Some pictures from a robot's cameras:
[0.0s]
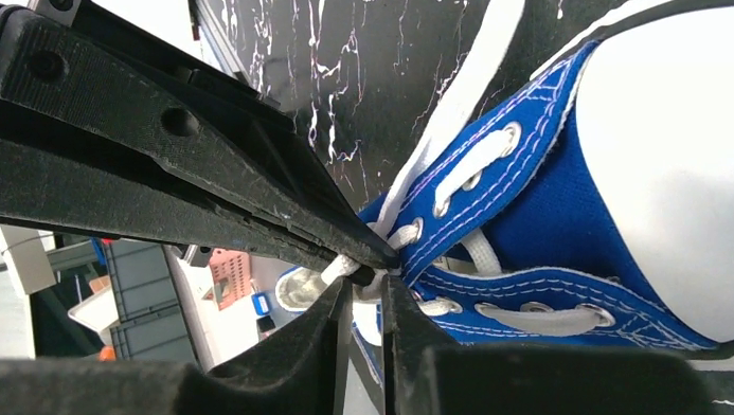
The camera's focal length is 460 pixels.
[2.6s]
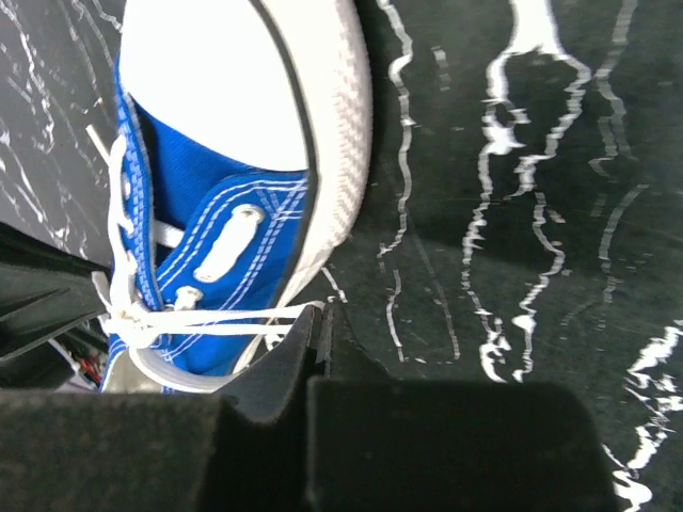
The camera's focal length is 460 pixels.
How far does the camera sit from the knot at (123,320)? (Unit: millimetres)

184

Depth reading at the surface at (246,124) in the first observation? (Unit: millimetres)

173

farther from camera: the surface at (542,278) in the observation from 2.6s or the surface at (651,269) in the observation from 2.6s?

surface at (542,278) in the observation from 2.6s

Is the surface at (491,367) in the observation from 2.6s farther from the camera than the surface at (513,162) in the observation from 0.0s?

yes

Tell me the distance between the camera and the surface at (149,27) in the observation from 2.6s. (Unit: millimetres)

125

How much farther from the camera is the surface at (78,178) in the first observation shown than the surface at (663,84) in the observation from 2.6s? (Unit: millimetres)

28

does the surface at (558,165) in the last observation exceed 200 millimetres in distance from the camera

no

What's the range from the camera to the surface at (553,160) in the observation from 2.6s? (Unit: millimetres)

128

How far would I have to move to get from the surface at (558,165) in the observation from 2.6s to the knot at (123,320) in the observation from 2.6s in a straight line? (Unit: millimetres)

165

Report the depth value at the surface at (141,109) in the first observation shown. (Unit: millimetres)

134

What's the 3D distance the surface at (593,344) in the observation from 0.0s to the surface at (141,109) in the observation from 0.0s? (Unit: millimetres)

143

